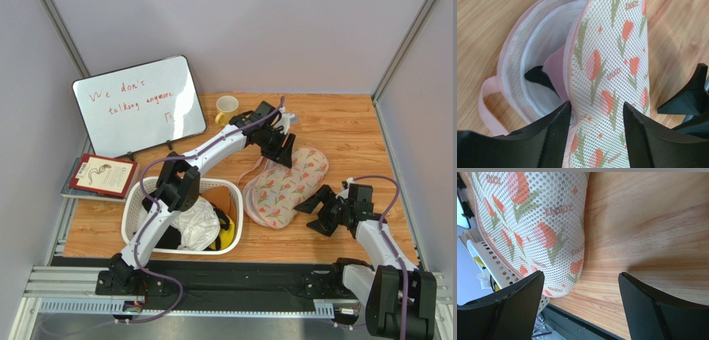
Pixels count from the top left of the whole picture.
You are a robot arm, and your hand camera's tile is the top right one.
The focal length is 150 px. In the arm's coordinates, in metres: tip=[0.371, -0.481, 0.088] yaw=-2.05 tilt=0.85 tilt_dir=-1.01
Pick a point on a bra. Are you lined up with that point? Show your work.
Bra: at (540, 75)
Where the gripper would land if lowered vertically: (571, 91)
Error right in the image ~ -0.046 m
Error up in the image ~ 0.027 m
Image right, in the arm's axes = (cos(yaw), sin(yaw)) = (cos(-2.05), sin(-2.05)) = (-0.461, -0.887)
Image up, in the arm's axes = (-sin(yaw), cos(yaw)) = (0.887, -0.461)
Move = error right * image right + error up * image up = -0.046 * (-0.461, -0.887) + 0.027 * (0.887, -0.461) = (0.045, 0.028) m
New position = tip + move = (0.371, -0.481) + (0.045, 0.028) = (0.416, -0.453) m
Distance to move = sqrt(0.045**2 + 0.028**2) = 0.053 m
Lined up (within 0.02 m)? 0.053 >= 0.02, so no
